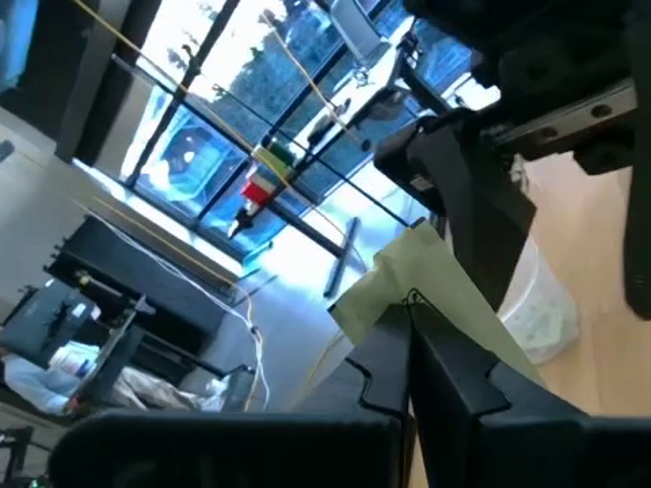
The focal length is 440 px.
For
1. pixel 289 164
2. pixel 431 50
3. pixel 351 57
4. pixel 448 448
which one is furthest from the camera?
pixel 351 57

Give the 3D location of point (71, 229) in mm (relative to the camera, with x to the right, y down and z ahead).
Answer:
(-2535, -142, 4533)

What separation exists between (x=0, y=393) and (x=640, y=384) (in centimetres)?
437.4

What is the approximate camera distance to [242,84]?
3658mm

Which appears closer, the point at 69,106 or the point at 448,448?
the point at 448,448

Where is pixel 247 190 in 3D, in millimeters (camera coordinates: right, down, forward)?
(-451, -312, 2601)

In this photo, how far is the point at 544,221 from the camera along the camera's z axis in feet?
1.589

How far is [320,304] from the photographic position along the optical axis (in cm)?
315.6

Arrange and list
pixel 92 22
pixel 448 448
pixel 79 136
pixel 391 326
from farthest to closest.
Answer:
pixel 79 136, pixel 92 22, pixel 391 326, pixel 448 448

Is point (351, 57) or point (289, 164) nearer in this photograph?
point (289, 164)

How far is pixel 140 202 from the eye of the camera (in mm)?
4845

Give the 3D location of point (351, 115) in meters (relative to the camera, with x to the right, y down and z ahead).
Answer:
(0.126, -0.599, 2.052)

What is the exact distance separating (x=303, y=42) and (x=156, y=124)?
1690mm

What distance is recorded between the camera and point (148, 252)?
4.518m

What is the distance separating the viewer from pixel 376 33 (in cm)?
265.5

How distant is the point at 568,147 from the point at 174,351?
12.105ft

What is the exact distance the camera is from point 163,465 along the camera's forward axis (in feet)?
0.121

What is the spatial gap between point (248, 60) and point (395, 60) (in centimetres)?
178.7

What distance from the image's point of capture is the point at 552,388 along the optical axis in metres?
0.355

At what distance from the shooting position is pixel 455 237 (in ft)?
0.533

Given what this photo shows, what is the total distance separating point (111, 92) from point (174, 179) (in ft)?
3.173

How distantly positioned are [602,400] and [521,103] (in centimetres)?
26.1

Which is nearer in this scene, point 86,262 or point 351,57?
point 351,57
